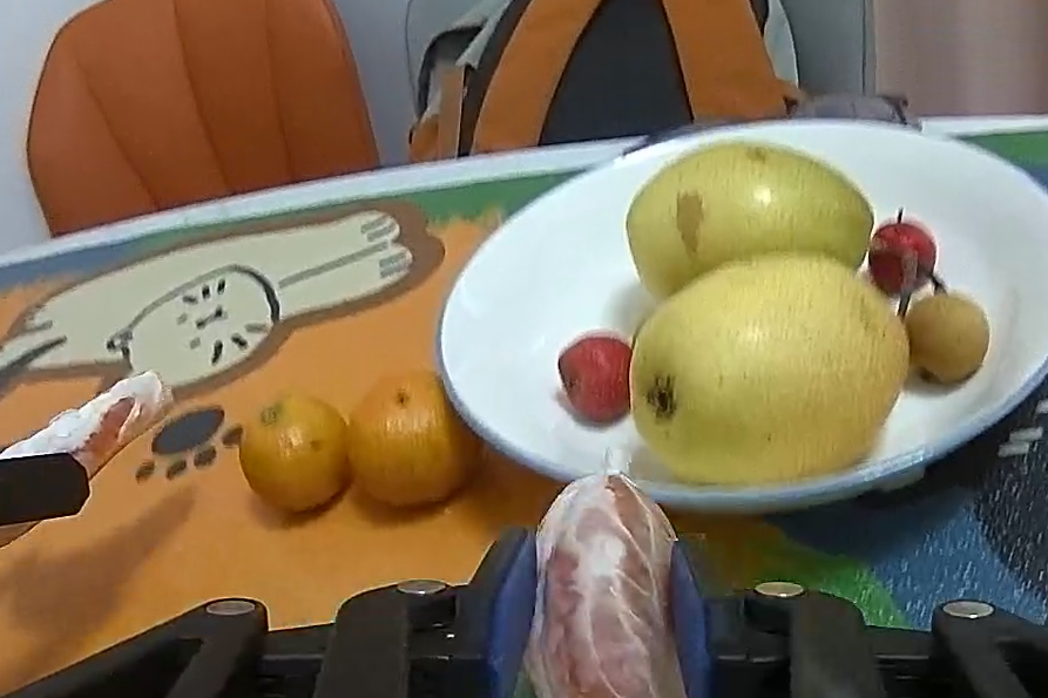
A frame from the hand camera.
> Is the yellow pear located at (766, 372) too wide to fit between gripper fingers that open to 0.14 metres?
no
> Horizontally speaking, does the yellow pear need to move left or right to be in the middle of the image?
left
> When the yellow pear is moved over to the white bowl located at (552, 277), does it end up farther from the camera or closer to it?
farther
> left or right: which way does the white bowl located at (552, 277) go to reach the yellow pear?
right
